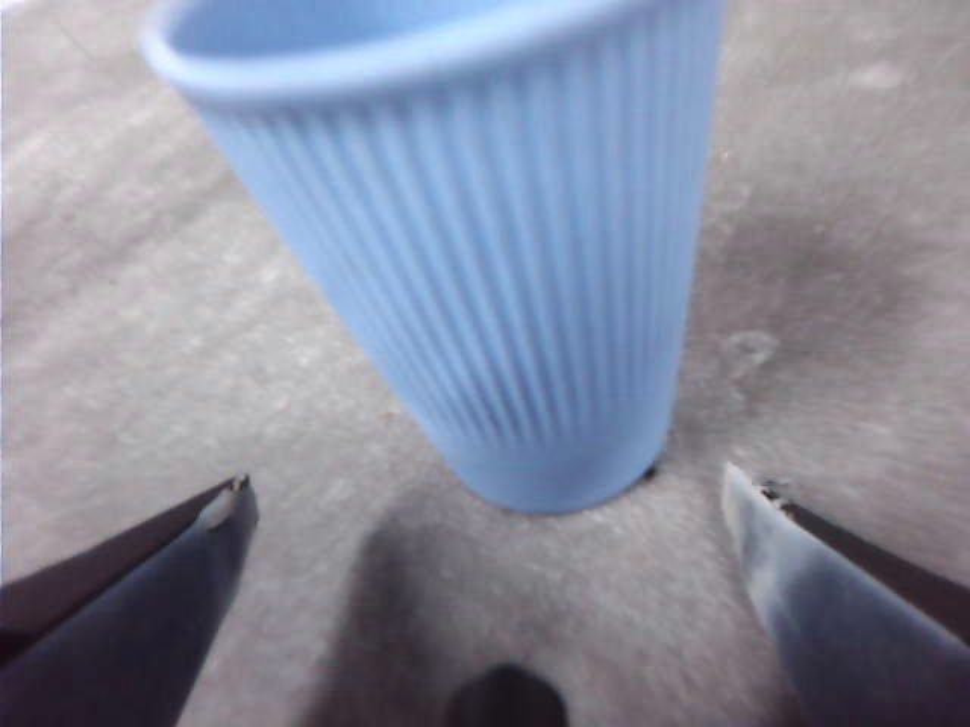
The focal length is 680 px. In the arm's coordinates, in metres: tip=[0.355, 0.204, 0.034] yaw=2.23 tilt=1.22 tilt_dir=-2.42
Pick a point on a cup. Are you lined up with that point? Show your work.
Cup: pixel (472, 258)
Spot straight below the gripper: (496, 493)
Gap right in the picture ≈ 0.007 m (as if seen from straight overhead; perspective puts the point's pixel left of the landing spot)
Gap up in the picture ≈ -0.008 m (as if seen from straight overhead; perspective puts the point's pixel above the landing spot)
Picture right, in the arm's axes = (cos(yaw), sin(yaw)) = (cos(2.23), sin(2.23)) = (-0.612, 0.790)
Picture up, in the arm's axes = (-sin(yaw), cos(yaw)) = (-0.790, -0.612)
Move = gap right * picture right + gap up * picture up = 0.007 * (-0.612, 0.790) + (-0.008) * (-0.790, -0.612) = (0.002, 0.010) m
Goal = tip + move = (0.355, 0.204) + (0.002, 0.010) = (0.357, 0.214) m
Distance to move = sqrt(0.002^2 + 0.010^2) = 0.010 m
Lined up (within 0.02 m)? 0.010 < 0.02, so yes
